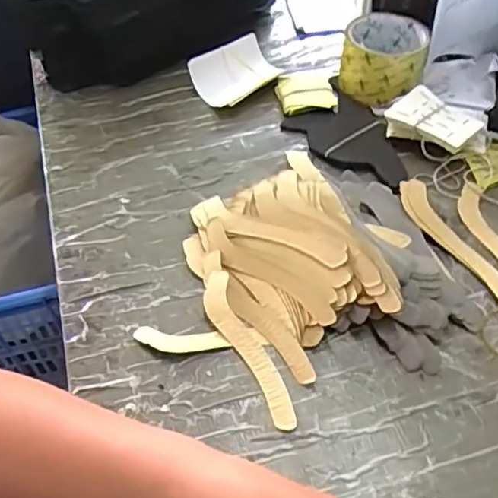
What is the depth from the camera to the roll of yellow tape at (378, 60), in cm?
64.0
